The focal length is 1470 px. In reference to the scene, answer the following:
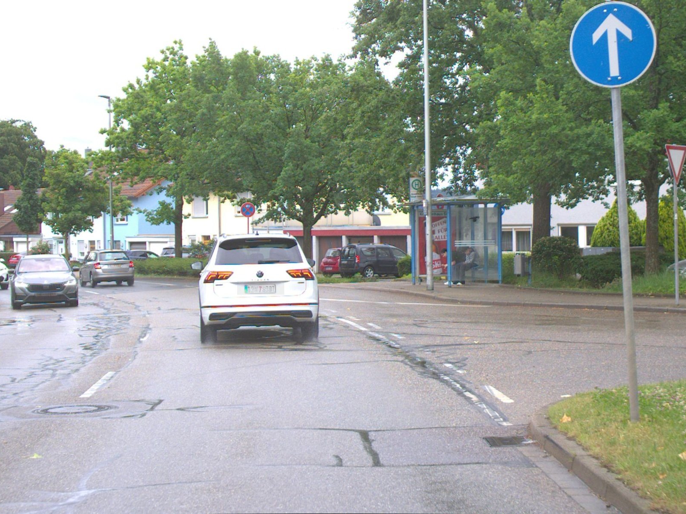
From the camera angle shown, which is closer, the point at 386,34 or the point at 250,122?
the point at 386,34

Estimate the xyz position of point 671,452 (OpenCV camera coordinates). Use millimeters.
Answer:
(1967, 1164, 8829)

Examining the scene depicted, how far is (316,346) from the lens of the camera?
20.8 meters

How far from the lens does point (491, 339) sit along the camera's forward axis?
21.8 meters

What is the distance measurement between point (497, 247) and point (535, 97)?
8.97 meters

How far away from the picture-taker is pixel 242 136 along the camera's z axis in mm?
59058

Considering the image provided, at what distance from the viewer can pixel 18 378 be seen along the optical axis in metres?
17.2

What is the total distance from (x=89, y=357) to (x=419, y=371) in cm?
549

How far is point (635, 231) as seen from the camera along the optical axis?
57886 millimetres

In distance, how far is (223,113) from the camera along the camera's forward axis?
57873 millimetres

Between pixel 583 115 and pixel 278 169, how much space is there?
29243 mm

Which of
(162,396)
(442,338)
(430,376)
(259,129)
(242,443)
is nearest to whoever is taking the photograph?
(242,443)

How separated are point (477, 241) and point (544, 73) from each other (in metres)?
8.16

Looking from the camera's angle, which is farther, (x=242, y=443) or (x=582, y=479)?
(x=242, y=443)

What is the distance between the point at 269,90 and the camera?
194 feet

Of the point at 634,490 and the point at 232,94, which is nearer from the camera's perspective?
the point at 634,490

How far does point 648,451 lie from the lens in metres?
8.97

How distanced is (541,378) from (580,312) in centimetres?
1320

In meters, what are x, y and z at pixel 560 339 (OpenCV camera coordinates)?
(3.16, 1.20, 21.41)

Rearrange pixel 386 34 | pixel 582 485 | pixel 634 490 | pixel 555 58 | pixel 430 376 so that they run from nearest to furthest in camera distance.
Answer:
1. pixel 634 490
2. pixel 582 485
3. pixel 430 376
4. pixel 555 58
5. pixel 386 34

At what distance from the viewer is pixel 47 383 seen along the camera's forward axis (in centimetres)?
1643

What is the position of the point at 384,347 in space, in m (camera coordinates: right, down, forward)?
(0.58, 1.25, 20.50)

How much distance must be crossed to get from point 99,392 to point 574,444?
668 cm
